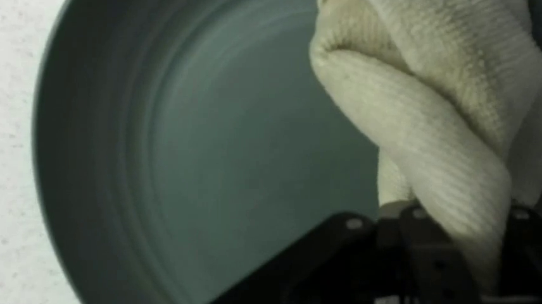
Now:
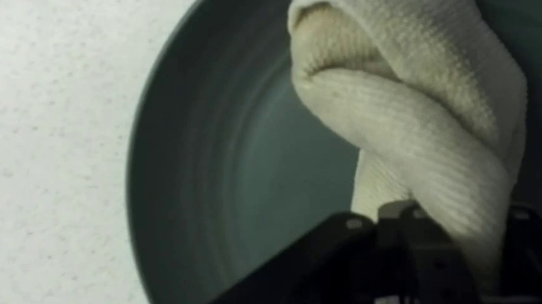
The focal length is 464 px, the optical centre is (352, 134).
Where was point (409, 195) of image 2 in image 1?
moved
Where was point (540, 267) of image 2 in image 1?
on the gripper
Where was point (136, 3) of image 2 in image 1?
out of view
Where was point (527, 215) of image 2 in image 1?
on the gripper
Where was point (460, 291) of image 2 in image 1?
on the gripper
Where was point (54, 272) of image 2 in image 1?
out of view
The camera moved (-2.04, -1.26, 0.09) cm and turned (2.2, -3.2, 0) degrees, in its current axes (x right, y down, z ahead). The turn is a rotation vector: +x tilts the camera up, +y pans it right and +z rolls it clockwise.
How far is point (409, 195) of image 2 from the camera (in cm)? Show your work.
In image 1: it moved, so can't triangulate
Depth ~ 14.6 cm
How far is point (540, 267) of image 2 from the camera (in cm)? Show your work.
In image 1: it moves with the camera, so can't triangulate
Depth ~ 9.6 cm
